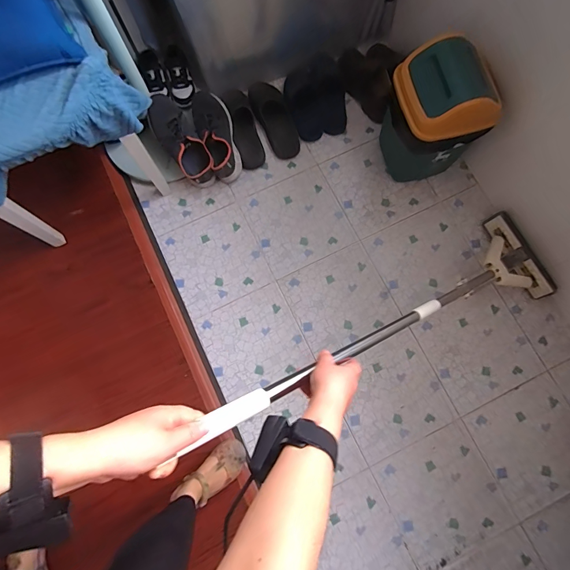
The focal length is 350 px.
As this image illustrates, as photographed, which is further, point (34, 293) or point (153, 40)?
point (153, 40)

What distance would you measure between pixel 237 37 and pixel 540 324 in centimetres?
132.4

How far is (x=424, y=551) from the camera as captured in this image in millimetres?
973

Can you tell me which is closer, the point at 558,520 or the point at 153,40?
the point at 558,520

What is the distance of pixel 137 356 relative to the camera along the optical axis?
109.2 cm

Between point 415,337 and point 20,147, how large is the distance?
1.13m

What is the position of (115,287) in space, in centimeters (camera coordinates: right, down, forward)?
(-55.0, 0.8, 114.9)

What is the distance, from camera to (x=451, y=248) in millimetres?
1176

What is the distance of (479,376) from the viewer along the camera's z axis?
1073mm

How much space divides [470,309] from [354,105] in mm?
828

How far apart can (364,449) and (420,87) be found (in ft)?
3.29

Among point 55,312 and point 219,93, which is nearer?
point 55,312

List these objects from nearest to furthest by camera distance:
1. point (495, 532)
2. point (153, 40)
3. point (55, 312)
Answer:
point (495, 532), point (55, 312), point (153, 40)

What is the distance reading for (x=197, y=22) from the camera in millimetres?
1022

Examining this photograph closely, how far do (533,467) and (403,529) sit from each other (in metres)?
0.42

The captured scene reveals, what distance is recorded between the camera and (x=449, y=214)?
3.945 feet

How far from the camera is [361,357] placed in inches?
42.89

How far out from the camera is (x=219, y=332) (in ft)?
3.65

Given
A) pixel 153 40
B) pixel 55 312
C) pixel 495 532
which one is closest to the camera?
pixel 495 532

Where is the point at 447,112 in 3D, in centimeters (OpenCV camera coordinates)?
(40.3, -42.8, 87.9)

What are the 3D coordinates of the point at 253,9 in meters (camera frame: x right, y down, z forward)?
(-0.089, -0.793, 1.021)

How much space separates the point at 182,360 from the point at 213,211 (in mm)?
504

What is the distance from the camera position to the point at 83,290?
1152 mm
